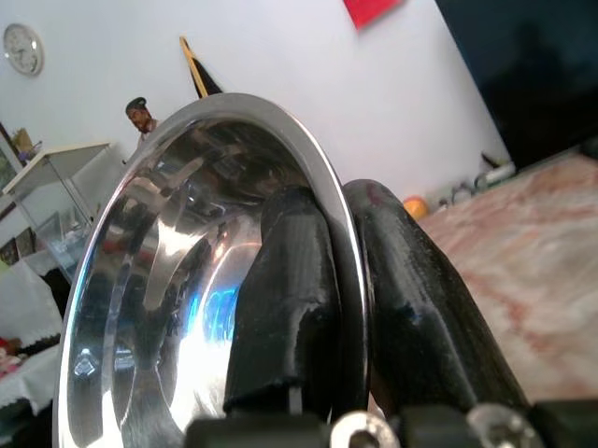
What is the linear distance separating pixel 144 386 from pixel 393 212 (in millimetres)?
136

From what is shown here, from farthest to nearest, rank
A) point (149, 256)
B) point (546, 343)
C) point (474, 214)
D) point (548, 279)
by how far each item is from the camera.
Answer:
point (474, 214) > point (548, 279) > point (546, 343) > point (149, 256)

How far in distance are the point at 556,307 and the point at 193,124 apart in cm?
37.5

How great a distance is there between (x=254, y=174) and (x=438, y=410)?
0.320 ft

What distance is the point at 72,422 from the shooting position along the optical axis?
0.142 meters

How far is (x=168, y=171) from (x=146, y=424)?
0.327ft

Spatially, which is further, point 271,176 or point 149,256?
point 149,256

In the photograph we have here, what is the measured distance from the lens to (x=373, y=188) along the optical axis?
82mm

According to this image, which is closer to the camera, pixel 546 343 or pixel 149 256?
pixel 149 256

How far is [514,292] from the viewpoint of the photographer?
16.13 inches

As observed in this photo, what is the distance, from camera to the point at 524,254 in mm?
474

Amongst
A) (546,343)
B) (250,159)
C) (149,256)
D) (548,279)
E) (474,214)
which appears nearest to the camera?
(250,159)

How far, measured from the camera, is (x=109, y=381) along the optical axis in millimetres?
154

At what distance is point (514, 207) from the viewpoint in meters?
0.645

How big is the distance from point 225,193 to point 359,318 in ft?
0.319

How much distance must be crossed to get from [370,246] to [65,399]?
0.474ft

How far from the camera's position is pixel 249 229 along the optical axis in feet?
0.496

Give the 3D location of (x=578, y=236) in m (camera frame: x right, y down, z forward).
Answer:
(0.334, 0.019, 0.443)

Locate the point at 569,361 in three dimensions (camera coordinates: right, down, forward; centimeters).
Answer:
(20.9, 10.8, 28.6)

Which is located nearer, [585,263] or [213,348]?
[213,348]

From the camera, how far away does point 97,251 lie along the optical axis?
0.520ft

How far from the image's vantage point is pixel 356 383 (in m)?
0.066

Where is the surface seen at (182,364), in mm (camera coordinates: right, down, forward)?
(-48, 61, 159)
